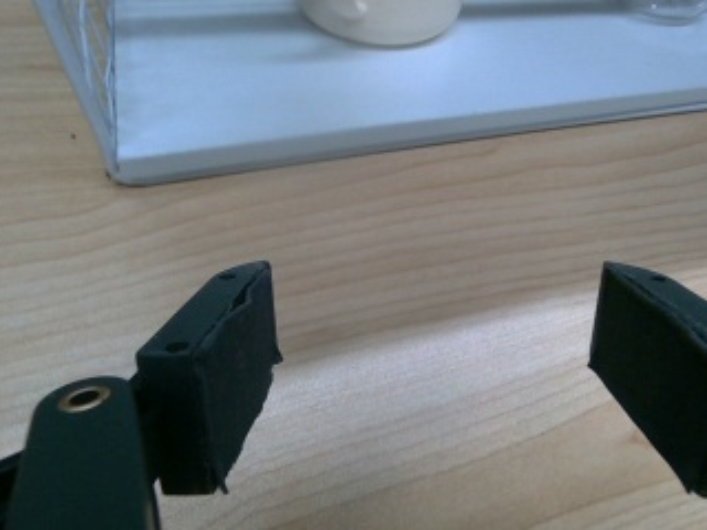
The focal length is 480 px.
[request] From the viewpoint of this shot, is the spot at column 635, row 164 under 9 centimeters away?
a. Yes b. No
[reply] b
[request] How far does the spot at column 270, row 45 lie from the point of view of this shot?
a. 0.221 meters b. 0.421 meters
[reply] a
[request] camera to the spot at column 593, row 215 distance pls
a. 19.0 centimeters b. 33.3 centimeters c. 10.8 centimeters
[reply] a
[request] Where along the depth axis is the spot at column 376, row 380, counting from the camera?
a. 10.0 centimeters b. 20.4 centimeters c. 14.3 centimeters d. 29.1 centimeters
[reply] c
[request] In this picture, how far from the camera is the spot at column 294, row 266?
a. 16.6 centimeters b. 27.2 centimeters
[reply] a
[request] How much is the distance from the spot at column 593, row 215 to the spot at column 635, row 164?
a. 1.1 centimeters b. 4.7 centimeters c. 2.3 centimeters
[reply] b
